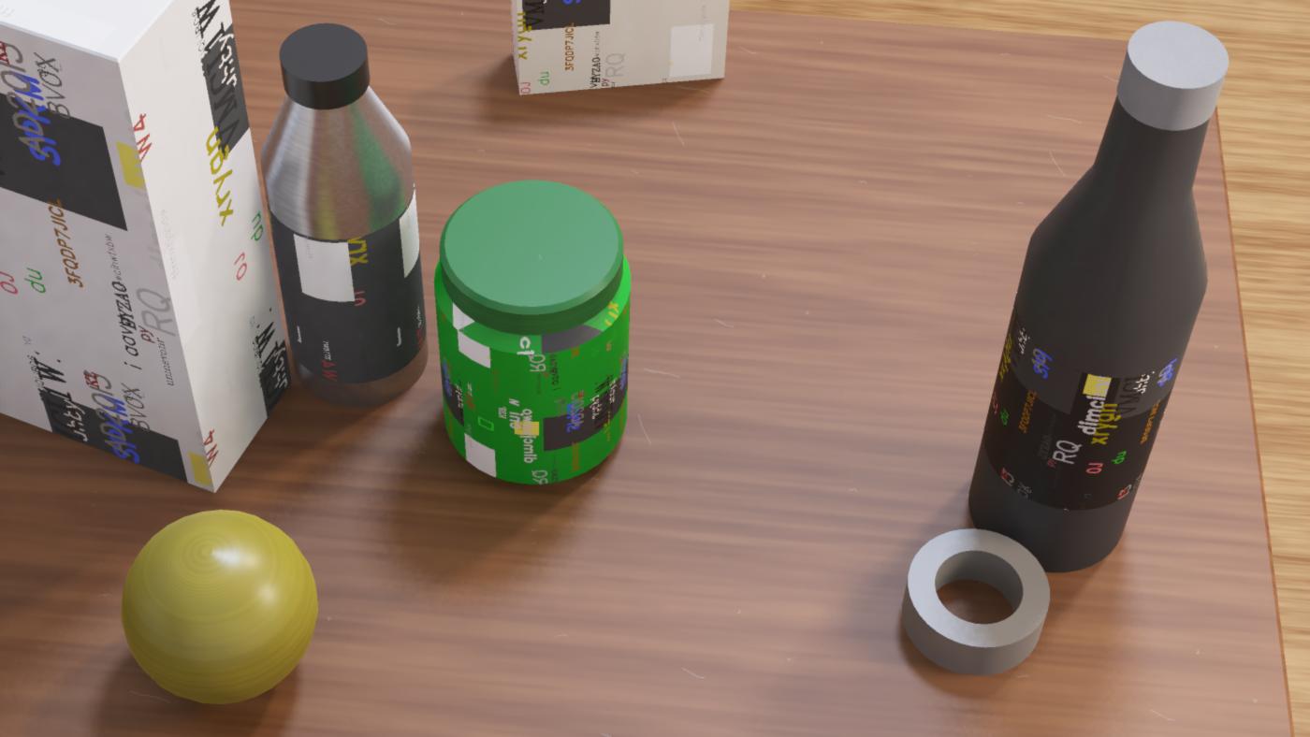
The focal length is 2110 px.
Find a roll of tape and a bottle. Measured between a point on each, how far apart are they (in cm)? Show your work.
Roll of tape: pixel (960, 635), depth: about 74.7 cm
Bottle: pixel (343, 224), depth: about 75.0 cm
Gap in the image plane: about 26.3 cm
Depth gap = 75.0 - 74.7 = 0.3 cm
Total distance = sqrt(gap in the image plane^2 + depth gap^2) = sqrt(26.3^2 + 0.3^2) = 26.3 cm
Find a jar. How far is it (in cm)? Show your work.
Position in the image: (533, 330)
Opposite edges: (532, 180), (532, 483)
Apparent size = 483 - 180 = 303 px
True size: about 11.6 cm
Distance from the camera = focal length * true size / apparent size = 2110 * 11.6 / 303 = 80.8 cm
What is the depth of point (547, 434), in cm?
77.8
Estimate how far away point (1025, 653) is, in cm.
75.9
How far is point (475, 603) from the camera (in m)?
0.77
